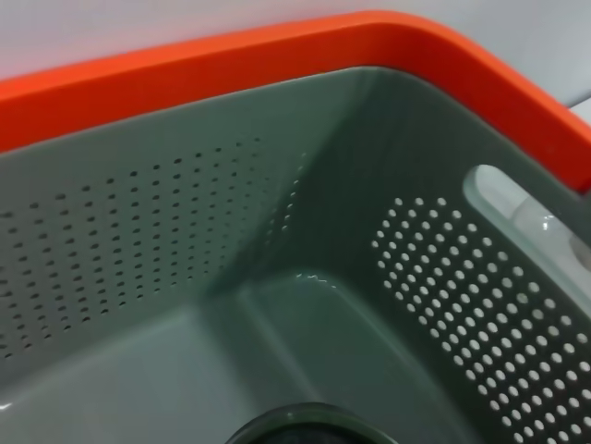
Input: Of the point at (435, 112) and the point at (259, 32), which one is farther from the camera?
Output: point at (435, 112)
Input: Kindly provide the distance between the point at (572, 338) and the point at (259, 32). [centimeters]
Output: 20
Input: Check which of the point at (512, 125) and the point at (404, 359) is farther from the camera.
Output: point at (404, 359)
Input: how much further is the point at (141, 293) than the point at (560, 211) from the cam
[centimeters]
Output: 7
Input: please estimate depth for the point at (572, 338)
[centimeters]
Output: 27
